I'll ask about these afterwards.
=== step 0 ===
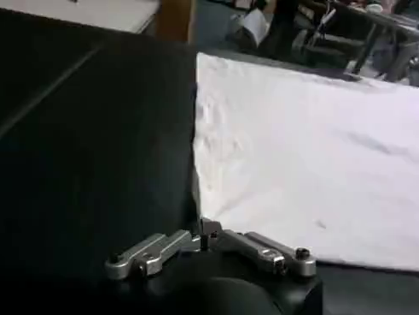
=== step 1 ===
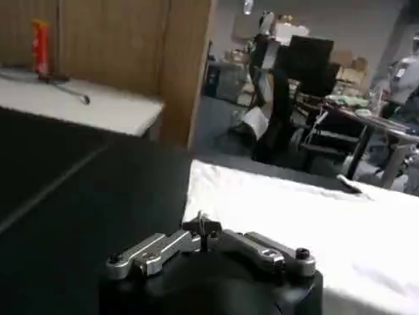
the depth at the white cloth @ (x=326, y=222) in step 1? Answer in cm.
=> approximately 47.4 centimeters
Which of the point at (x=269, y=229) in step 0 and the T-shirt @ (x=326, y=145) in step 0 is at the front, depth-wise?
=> the point at (x=269, y=229) in step 0
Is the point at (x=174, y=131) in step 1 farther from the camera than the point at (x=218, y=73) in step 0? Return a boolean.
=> true
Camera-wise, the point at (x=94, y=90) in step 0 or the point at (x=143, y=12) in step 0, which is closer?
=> the point at (x=94, y=90) in step 0
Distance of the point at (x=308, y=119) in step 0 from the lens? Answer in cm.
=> approximately 44.5 centimeters
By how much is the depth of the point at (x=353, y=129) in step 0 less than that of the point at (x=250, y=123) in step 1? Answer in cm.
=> 321.0 centimeters
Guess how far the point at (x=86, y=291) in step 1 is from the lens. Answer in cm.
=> approximately 26.3 centimeters
